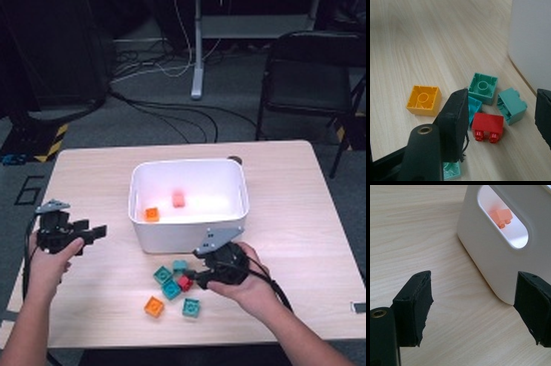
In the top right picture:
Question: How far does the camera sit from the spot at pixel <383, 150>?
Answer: Roughly 20.1 centimeters

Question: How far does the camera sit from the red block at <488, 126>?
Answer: Roughly 16.5 centimeters

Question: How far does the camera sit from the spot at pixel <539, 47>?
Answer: Roughly 15.4 centimeters

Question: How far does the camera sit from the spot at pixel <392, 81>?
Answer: Roughly 25.2 centimeters

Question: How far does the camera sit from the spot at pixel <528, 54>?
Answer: Roughly 17.9 centimeters

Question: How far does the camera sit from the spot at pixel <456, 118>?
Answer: Roughly 7.3 centimeters

